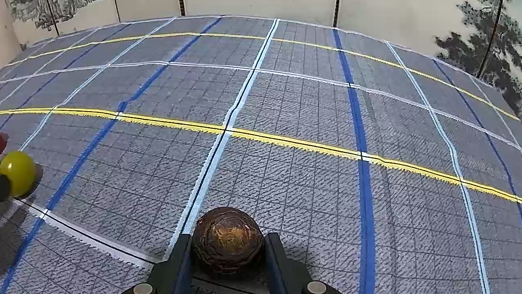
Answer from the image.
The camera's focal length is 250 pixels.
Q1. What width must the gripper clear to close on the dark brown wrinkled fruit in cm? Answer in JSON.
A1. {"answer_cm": 3.1}

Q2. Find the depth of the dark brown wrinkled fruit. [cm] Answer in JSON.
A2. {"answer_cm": 10.8}

